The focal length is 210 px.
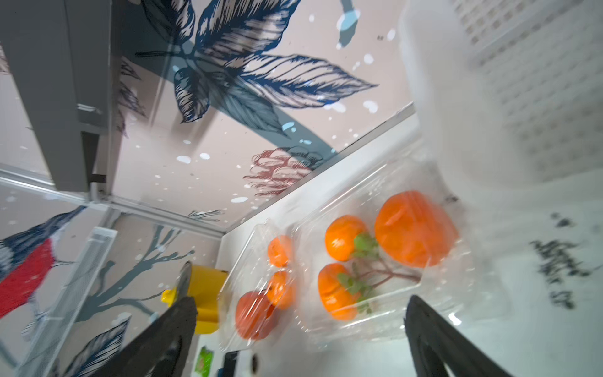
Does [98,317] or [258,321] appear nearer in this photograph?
[258,321]

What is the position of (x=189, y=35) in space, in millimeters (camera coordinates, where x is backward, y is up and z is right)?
(-304, 202, -158)

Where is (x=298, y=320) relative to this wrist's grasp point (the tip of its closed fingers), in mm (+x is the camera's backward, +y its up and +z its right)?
(-267, -164, -3)

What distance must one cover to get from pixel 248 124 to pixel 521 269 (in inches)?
16.77

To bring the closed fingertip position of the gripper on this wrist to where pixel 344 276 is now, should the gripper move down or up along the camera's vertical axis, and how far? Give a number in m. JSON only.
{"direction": "down", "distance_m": 0.055}

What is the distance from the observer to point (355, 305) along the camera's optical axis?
9.81 inches

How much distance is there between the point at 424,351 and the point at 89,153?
377 mm

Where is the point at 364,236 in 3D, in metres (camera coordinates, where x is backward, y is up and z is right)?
(-0.268, -0.059, 0.082)

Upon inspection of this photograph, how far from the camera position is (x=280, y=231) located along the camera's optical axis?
0.502 metres

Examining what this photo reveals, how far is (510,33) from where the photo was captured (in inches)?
9.44

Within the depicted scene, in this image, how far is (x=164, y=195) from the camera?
685 mm

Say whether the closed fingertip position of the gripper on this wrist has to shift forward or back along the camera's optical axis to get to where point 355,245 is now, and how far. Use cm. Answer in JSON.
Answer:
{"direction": "forward", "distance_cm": 17.3}

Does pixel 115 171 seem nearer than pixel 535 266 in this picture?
No

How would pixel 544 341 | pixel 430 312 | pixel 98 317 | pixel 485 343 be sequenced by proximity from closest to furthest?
1. pixel 430 312
2. pixel 544 341
3. pixel 485 343
4. pixel 98 317

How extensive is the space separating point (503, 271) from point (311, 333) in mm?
260

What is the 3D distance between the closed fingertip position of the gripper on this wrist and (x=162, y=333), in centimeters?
5.3

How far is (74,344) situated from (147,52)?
72.2 cm

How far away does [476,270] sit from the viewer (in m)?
0.202

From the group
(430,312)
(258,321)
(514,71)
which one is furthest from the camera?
(258,321)

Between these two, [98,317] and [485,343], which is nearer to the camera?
[485,343]

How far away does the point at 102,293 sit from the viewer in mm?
622

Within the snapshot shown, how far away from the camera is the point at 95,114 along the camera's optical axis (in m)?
0.210

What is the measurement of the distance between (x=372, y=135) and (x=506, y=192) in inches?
11.58

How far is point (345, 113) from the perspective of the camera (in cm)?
39.1

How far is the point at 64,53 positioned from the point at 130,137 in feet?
1.275

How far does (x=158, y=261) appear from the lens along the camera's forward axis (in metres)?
0.731

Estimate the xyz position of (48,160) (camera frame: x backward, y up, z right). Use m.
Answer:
(-0.257, 0.029, -0.305)
